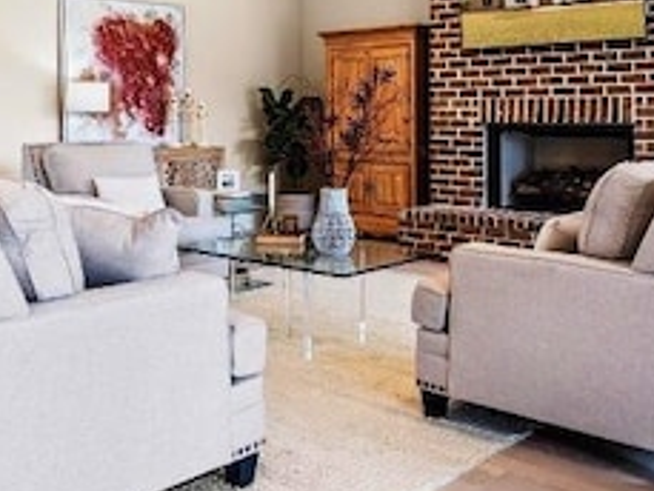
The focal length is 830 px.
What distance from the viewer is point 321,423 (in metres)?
3.03

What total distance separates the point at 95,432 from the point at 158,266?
0.45 meters

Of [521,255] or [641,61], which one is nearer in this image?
[521,255]

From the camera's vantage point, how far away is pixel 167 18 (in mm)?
6525

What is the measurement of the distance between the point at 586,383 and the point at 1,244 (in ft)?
5.89

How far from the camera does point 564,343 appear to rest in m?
2.74

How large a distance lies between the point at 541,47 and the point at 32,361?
4.72m

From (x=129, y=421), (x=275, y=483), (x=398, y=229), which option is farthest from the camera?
(x=398, y=229)

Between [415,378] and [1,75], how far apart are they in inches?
149

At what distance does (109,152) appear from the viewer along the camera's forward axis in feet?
17.4

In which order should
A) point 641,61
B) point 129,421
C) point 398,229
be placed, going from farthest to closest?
1. point 398,229
2. point 641,61
3. point 129,421

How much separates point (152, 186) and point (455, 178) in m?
2.30

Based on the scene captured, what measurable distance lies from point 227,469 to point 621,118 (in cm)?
397

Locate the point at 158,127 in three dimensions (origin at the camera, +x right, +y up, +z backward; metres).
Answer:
(-1.38, 0.98, -6.57)

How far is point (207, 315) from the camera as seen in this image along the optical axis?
231 centimetres

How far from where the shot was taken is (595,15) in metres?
5.45

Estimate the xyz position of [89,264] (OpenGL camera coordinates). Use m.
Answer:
(-0.65, -0.04, -2.23)

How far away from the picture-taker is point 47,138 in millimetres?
5901

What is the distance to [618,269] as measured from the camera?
2.62 meters

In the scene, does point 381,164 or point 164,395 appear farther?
point 381,164

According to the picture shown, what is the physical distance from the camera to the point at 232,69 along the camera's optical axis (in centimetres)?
718

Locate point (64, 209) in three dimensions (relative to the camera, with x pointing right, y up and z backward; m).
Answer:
(-0.71, 0.10, -2.19)

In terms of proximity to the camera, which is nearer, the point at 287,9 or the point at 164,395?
the point at 164,395
